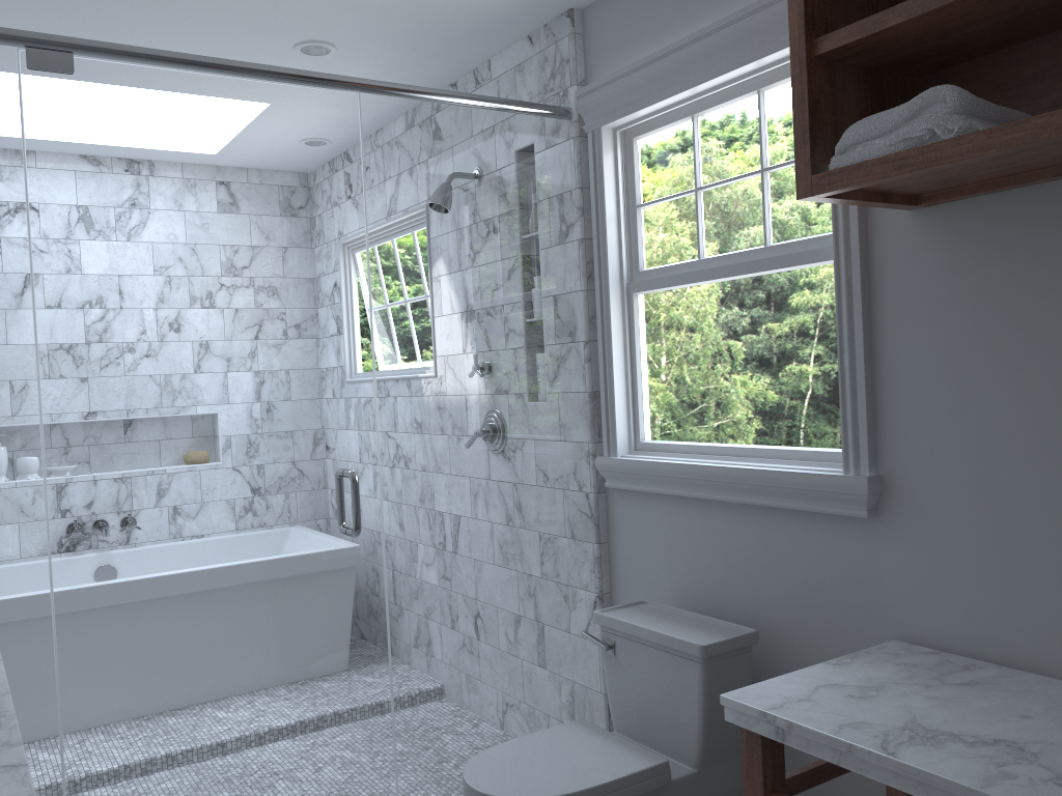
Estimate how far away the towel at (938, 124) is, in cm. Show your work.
Edges: (828, 167), (1026, 113)
True span ≈ 38.0 cm
Span in the image = √((1026 - 828)² + (167 - 113)²) = 205 px
Focal length ≈ 920 px
Depth = focal length · true span / span in the image = 920 · 38.0 / 205 = 170.5 cm
